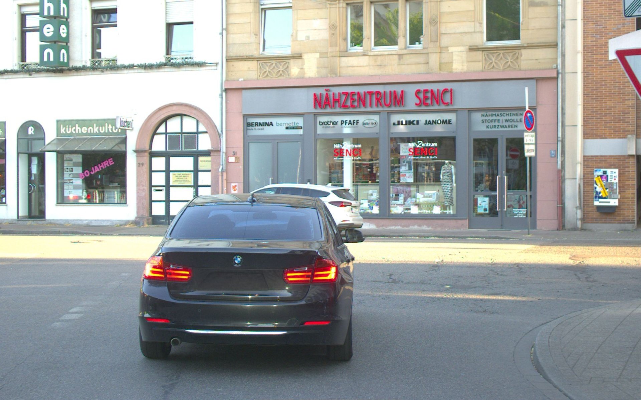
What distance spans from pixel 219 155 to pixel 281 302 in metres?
28.5

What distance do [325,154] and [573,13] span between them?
857 cm

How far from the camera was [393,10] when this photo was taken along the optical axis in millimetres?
40643

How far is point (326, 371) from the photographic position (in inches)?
370

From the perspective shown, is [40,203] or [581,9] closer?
[581,9]

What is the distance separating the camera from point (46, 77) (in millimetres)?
39108

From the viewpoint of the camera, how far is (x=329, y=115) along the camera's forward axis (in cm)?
3543

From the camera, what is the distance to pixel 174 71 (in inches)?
1471

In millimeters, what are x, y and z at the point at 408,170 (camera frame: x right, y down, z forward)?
(2969, -840, 37811)

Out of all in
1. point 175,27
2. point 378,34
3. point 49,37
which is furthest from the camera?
point 49,37

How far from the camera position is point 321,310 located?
886cm

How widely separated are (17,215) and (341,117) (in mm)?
12284

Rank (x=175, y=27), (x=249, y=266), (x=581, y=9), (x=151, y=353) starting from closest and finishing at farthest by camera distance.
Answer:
1. (x=249, y=266)
2. (x=151, y=353)
3. (x=581, y=9)
4. (x=175, y=27)

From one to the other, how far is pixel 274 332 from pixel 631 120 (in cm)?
2559

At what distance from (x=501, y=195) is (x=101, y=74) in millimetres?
14082

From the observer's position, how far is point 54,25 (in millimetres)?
37746

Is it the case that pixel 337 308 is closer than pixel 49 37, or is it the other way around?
pixel 337 308

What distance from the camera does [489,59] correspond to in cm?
3371

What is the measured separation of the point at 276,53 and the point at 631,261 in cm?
2089

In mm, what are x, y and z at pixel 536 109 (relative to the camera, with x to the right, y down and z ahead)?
(5899, -2318, 30930)

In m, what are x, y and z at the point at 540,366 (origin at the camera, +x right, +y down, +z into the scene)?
(1.92, 1.47, 9.90)

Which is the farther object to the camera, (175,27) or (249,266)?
(175,27)

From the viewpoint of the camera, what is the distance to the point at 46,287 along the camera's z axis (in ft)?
55.9
